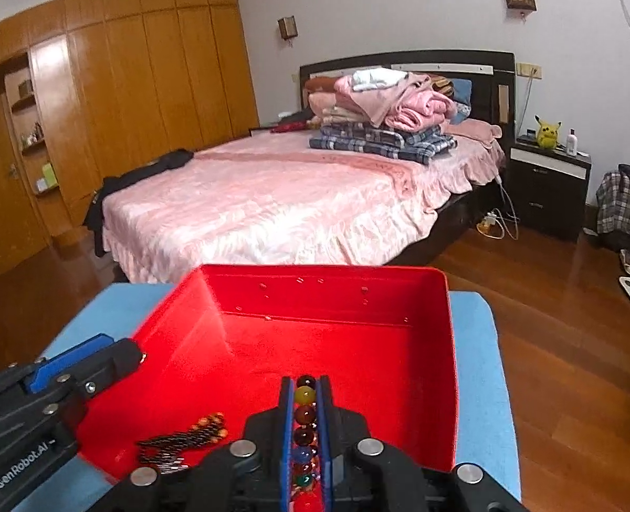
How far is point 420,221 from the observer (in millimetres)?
1109

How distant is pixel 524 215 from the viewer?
1.558 meters

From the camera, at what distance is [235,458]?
6.6cm

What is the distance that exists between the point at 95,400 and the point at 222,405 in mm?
109

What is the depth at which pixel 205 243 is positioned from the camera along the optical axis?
26.32 inches

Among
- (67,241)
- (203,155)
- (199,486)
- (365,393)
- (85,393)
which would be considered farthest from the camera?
(67,241)

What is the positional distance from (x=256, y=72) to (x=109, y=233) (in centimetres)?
271.1

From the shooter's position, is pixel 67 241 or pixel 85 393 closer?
pixel 85 393

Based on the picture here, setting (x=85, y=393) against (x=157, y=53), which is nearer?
(x=85, y=393)

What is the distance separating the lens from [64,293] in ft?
5.641

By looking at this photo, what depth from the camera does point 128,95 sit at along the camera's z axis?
247.0 centimetres

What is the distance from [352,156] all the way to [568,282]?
3.612 feet

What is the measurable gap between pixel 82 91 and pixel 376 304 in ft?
10.714

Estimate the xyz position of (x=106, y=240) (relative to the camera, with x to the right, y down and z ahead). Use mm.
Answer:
(-1175, -130, 1565)

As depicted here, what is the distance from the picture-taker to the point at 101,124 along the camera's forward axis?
7.776 ft

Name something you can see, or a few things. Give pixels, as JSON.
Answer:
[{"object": "multicolored bead bracelet", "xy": [306, 430]}]

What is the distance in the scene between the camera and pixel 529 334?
2.982 feet

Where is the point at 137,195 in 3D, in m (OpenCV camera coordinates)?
(-0.775, -0.291, 1.259)
